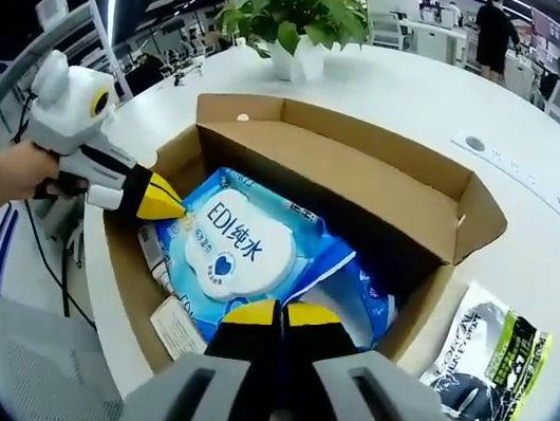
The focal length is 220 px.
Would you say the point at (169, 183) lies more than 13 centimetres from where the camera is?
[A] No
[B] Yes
B
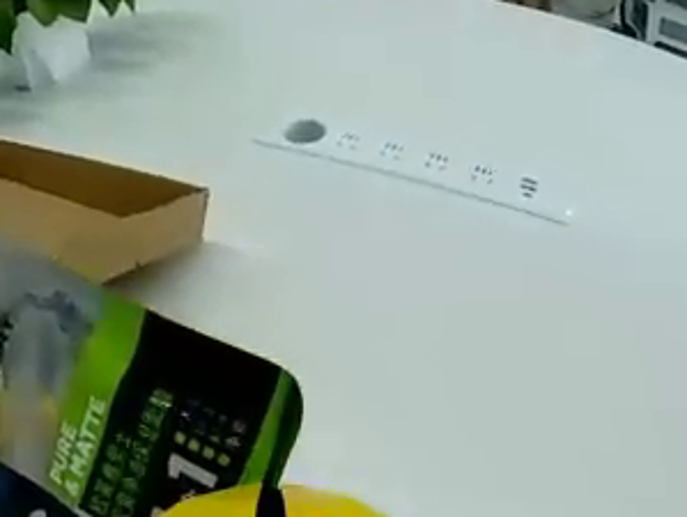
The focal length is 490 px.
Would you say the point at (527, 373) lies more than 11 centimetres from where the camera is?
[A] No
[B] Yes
B
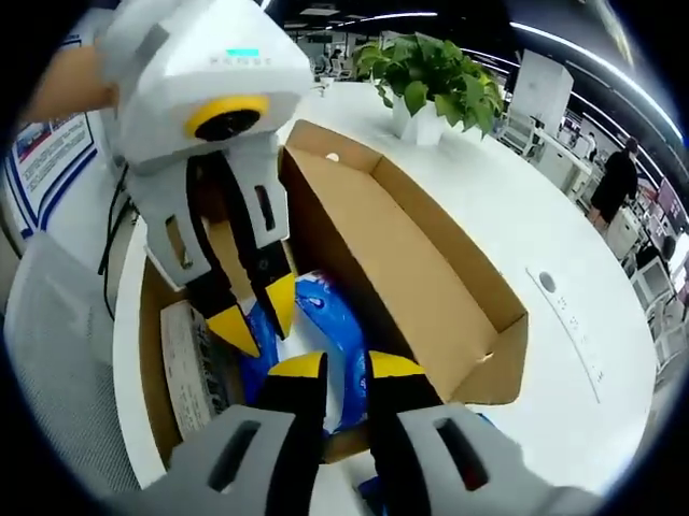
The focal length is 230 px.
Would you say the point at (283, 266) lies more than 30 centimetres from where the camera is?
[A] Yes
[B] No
B
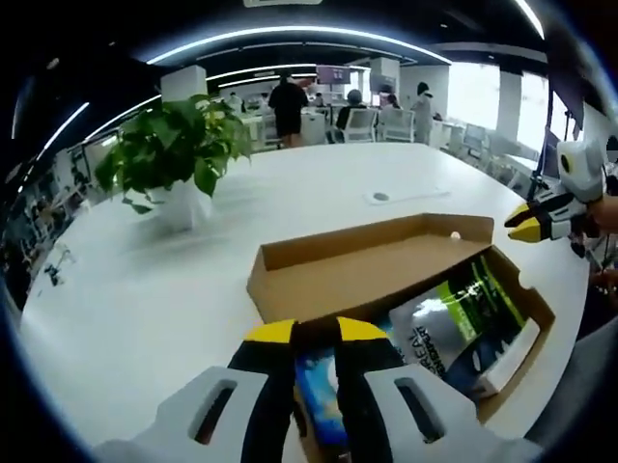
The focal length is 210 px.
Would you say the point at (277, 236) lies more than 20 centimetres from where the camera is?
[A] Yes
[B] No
A
